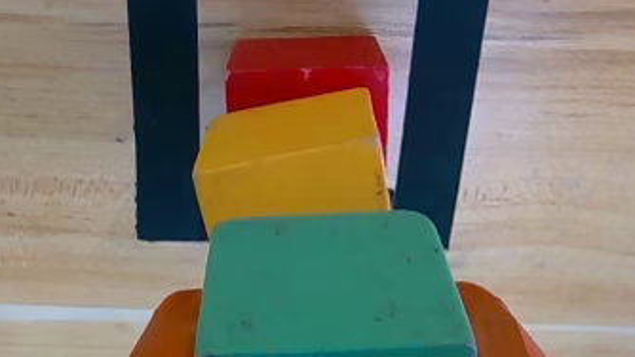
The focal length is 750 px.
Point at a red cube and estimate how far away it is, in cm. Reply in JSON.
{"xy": [270, 71], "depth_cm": 17.9}
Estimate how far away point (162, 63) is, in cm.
21.9
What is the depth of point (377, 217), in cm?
13.2
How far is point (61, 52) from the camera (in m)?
0.217
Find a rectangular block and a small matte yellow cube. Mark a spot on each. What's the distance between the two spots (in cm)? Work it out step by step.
Rectangular block: at (333, 331), depth ≈ 11.1 cm
Small matte yellow cube: at (305, 156), depth ≈ 14.9 cm
Gap across the image ≈ 3.2 cm
Depth gap = 14.9 - 11.1 = 3.8 cm
Straight-line distance = sqrt(gap across the image^2 + depth gap^2) = sqrt(3.2^2 + 3.8^2) = 5.0 cm
